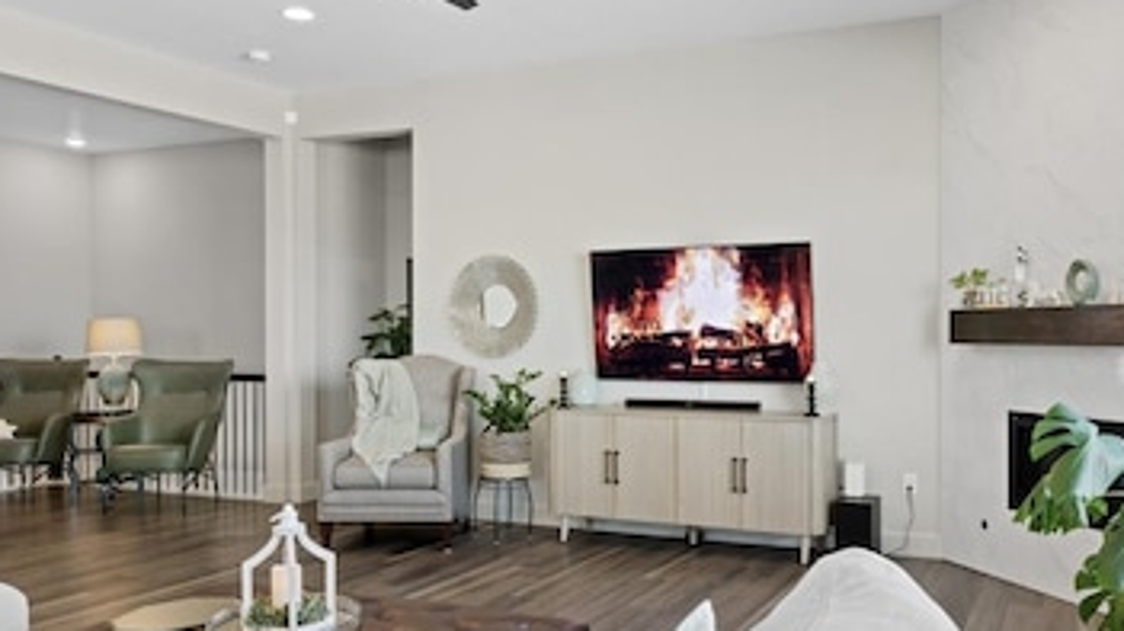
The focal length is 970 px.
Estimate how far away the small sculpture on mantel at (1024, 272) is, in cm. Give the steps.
Edge pixels: (1018, 245), (1027, 306)
Physical size: about 28.0 cm
Size in the image = sqrt((1027 - 1018)^2 + (306 - 245)^2) = 62 px
Depth = focal length * physical size / size in the image = 970 * 28.0 / 62 = 438.1 cm
